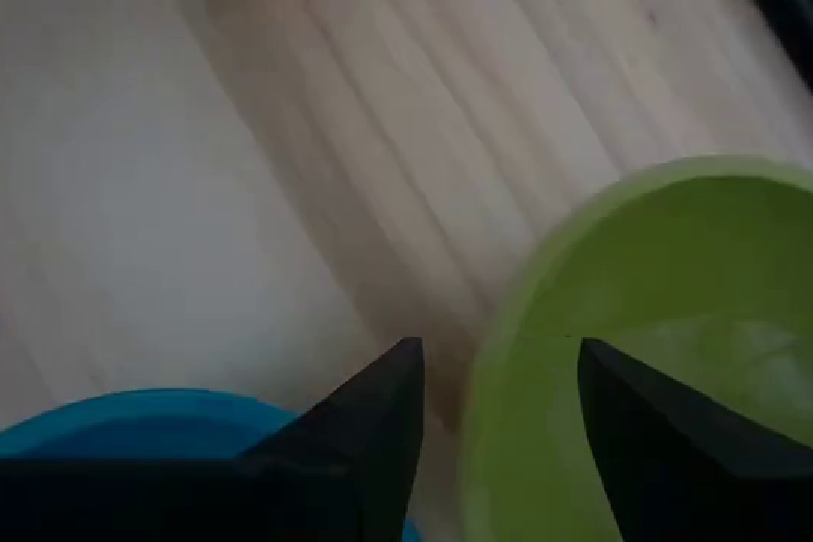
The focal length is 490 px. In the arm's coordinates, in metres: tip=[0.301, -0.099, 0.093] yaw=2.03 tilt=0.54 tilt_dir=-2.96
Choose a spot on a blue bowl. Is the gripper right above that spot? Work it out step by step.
Blue bowl: pixel (136, 422)
Spot straight below the gripper: (441, 354)
Error right in the picture ≈ -0.086 m
Error up in the picture ≈ -0.016 m
Picture right, in the arm's axes = (cos(yaw), sin(yaw)) = (cos(2.03), sin(2.03)) = (-0.443, 0.896)
Picture up, in the arm's axes = (-sin(yaw), cos(yaw)) = (-0.896, -0.443)
Move = error right × picture right + error up × picture up = -0.086 × (-0.443, 0.896) + (-0.016) × (-0.896, -0.443) = (0.052, -0.070) m
Target = tip + move = (0.301, -0.099) + (0.052, -0.070) = (0.353, -0.169) m
Distance to move = √(0.052² + (-0.070)²) = 0.087 m
Lined up (within 0.02 m)? 0.087 ≥ 0.02, so no
